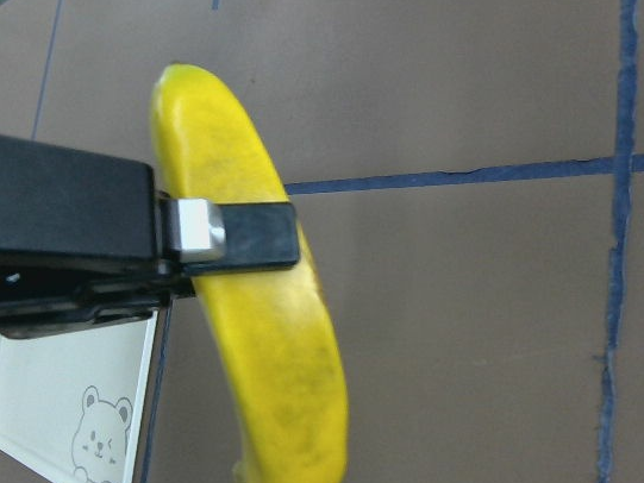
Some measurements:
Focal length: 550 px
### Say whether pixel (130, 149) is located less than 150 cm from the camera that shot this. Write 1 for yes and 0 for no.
1

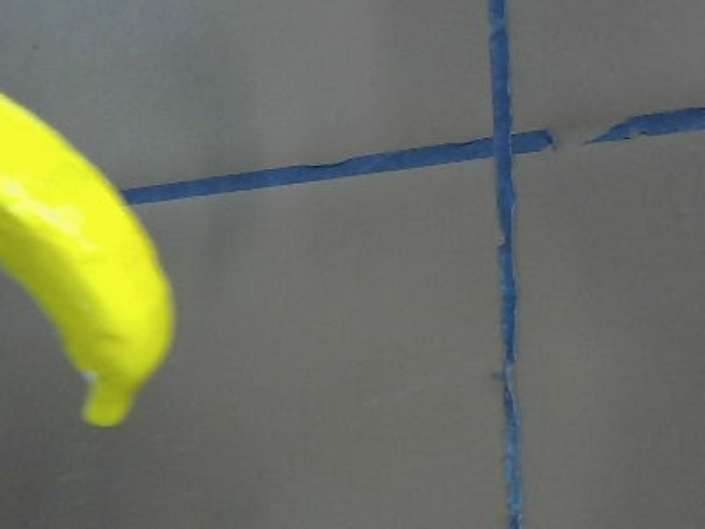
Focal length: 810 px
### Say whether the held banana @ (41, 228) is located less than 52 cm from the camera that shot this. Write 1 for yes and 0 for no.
1

